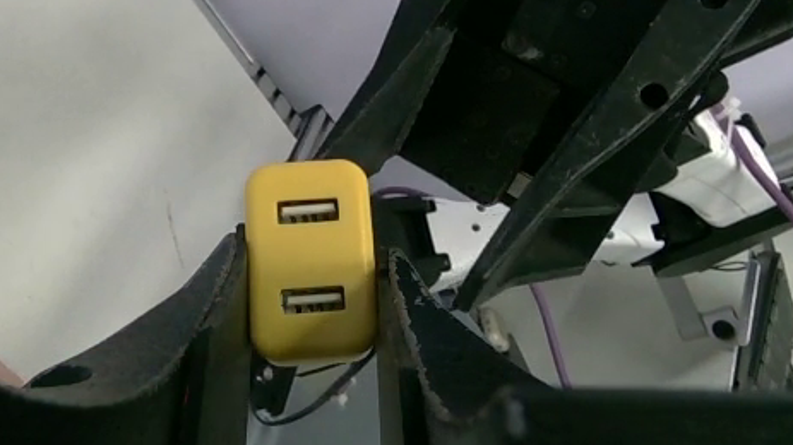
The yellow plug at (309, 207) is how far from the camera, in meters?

About 0.135 meters

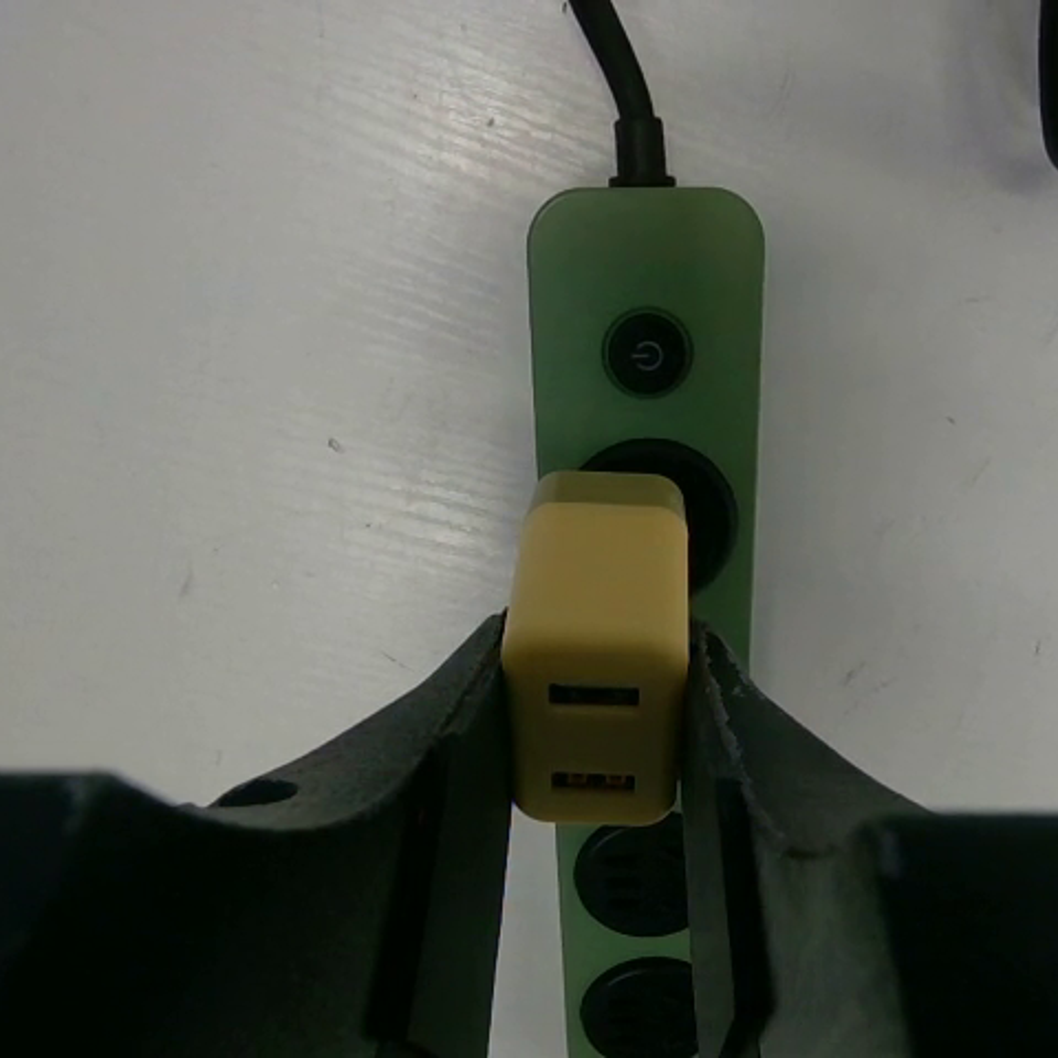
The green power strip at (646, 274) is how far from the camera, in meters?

About 0.163 meters

